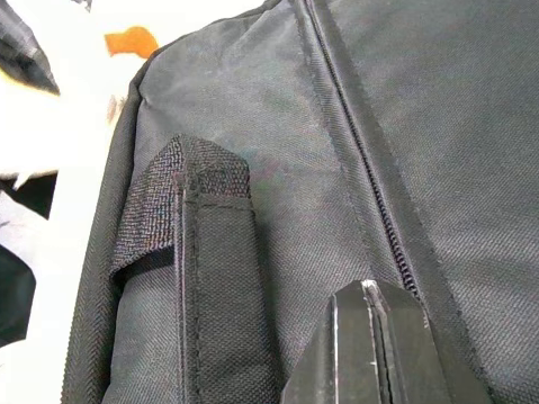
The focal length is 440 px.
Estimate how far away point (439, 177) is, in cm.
12.0
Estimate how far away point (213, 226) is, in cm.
11.8
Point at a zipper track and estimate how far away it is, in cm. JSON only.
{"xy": [395, 248], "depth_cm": 11.2}
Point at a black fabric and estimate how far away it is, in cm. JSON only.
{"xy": [231, 364], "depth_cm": 9.7}
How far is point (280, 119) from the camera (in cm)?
17.1
